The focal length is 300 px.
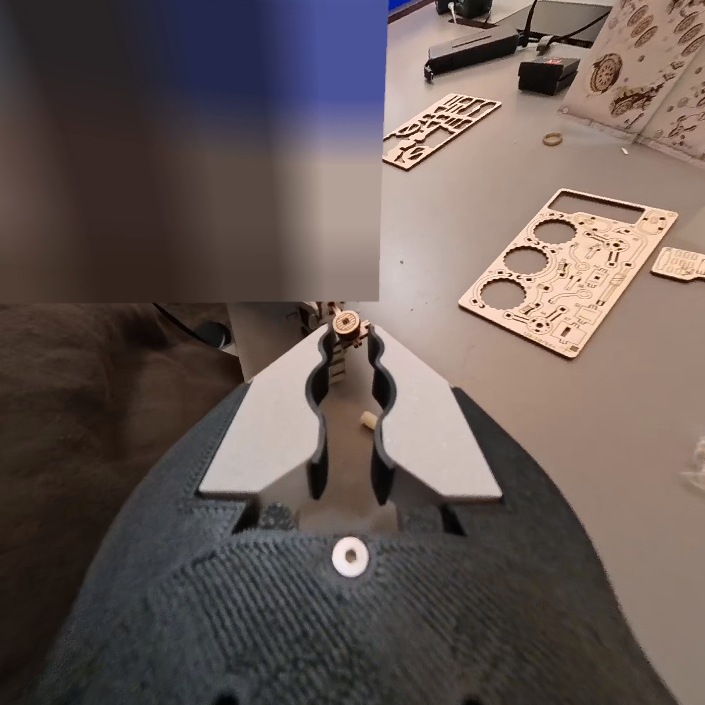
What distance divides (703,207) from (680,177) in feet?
0.139

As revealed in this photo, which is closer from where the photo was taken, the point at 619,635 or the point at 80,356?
the point at 619,635

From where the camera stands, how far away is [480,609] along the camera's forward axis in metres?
0.044

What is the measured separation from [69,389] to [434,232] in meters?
0.312

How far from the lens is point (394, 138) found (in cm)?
41.6

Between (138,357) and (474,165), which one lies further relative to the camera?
(474,165)

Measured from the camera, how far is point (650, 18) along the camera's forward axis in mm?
253

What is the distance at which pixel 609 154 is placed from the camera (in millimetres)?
293

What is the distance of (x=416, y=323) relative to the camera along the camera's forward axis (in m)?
0.249

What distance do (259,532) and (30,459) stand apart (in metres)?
0.159

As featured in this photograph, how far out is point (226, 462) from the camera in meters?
0.070

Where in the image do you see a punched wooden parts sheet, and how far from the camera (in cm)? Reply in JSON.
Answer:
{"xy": [568, 274], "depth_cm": 23.4}

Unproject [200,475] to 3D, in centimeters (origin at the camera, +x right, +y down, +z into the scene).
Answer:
(-3.4, 2.8, 6.7)

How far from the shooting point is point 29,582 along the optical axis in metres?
0.119

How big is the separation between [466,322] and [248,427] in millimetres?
204

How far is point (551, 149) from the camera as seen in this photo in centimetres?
31.9

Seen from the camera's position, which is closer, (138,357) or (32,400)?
(32,400)

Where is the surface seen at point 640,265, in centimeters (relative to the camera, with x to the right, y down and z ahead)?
(21.6, -6.5, 22.2)

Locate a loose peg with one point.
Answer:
(368,419)
